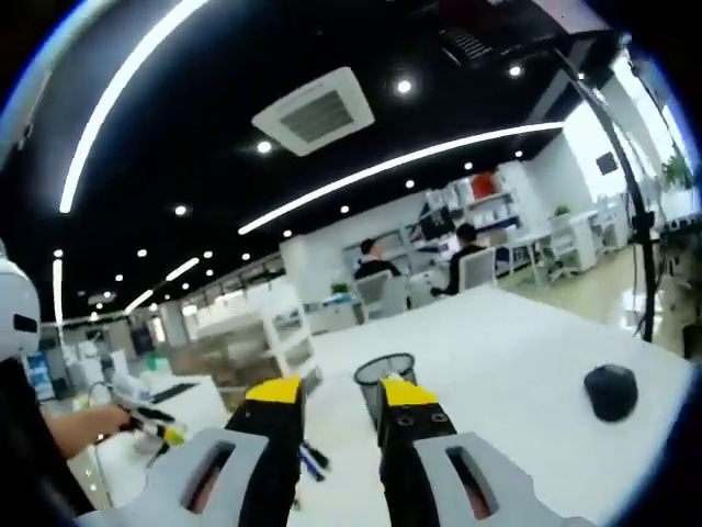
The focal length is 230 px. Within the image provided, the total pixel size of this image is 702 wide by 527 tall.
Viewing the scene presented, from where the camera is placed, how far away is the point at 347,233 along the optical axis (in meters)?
5.698

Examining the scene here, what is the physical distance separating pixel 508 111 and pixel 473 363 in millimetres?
4384

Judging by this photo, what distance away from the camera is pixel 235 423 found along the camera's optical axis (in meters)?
0.063

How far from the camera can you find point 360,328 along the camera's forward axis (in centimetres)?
110.9

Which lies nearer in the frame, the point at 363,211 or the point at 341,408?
the point at 341,408

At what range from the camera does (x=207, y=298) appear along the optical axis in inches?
229.37

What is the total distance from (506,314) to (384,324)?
57.5cm

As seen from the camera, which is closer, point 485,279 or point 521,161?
point 485,279

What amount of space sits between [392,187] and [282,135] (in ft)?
11.448

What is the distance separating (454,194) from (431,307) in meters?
4.498

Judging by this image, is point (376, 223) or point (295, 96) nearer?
point (295, 96)

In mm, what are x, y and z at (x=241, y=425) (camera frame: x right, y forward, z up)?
(-36, 63, -54)

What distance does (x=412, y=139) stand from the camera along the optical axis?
10.421ft

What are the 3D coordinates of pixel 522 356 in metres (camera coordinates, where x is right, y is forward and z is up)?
(0.318, 0.305, -0.150)

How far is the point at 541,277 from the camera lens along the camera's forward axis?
2.757 meters

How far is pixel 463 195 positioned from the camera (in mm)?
4485

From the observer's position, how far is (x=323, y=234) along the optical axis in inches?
229.98

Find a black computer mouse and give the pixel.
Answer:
(611, 389)
